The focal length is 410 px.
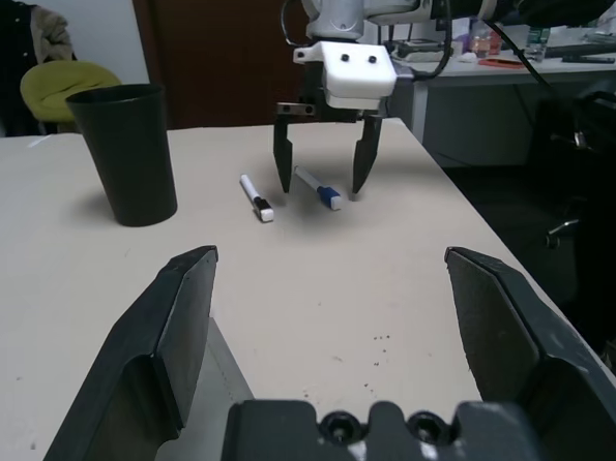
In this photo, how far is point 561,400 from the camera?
0.245 feet

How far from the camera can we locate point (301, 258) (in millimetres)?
334

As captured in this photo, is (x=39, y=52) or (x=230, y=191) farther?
(x=39, y=52)

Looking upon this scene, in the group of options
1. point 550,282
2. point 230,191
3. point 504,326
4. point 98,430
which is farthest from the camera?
point 550,282

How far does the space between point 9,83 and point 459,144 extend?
211.5cm

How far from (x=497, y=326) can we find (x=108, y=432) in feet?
0.265

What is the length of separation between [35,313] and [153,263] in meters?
0.090

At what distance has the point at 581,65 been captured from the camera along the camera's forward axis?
4.432ft

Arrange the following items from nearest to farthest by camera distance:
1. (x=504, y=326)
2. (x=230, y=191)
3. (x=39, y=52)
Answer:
(x=504, y=326) → (x=230, y=191) → (x=39, y=52)

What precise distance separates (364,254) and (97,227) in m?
0.261

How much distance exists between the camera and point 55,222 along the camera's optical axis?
1.342 feet

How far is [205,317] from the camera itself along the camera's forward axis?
0.367ft

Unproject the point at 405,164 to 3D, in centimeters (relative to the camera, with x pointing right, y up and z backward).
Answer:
(12.0, 8.1, -50.5)

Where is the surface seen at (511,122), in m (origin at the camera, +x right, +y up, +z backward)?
(1.056, 0.562, -2.119)

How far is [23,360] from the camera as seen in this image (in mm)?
246

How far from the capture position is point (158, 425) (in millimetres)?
84

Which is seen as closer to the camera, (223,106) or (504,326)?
(504,326)

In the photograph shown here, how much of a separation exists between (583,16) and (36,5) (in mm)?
2030

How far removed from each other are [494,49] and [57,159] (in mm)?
1538

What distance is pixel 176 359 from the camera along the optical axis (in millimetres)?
88

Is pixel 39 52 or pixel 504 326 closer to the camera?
pixel 504 326

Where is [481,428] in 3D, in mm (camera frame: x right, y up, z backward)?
(25, -28, -57)

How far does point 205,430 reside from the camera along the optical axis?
0.556 feet
